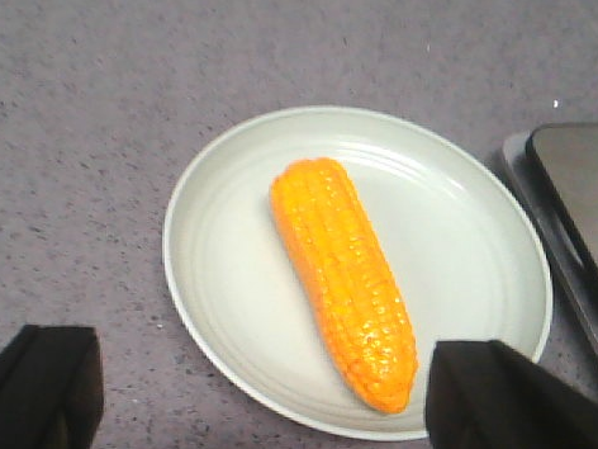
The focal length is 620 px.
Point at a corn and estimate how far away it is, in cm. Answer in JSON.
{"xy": [321, 217], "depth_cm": 30.9}
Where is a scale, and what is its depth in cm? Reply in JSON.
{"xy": [593, 184], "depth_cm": 35.3}
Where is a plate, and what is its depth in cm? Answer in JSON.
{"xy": [461, 247], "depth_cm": 34.6}
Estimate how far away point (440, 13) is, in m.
0.491
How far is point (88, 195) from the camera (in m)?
0.342
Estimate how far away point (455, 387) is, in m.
0.096
